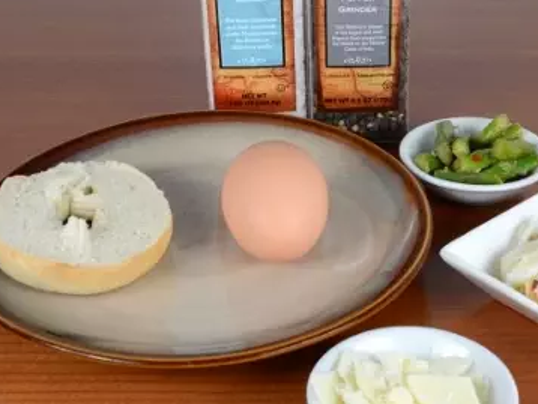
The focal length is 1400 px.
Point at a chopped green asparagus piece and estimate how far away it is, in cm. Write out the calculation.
Pixel: (469, 177)
Opposite edges: (433, 174), (502, 180)
Span in the image = √((502 - 433)² + (180 - 174)²) = 69 px
Real span ≈ 3.3 cm
Distance = focal length · real span / span in the image = 1400 · 3.3 / 69 = 67.0 cm
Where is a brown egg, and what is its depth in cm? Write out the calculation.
Pixel: (275, 202)
Opposite edges: (265, 141), (284, 260)
Span in the image = √((284 - 265)² + (260 - 141)²) = 121 px
Real span ≈ 5.3 cm
Distance = focal length · real span / span in the image = 1400 · 5.3 / 121 = 61.3 cm
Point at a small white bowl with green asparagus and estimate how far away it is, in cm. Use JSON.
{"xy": [477, 158], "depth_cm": 67.6}
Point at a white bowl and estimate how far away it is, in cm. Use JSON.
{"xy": [463, 189], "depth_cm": 66.2}
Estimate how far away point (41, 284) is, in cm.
59.7
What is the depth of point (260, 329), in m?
0.59
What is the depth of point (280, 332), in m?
0.58
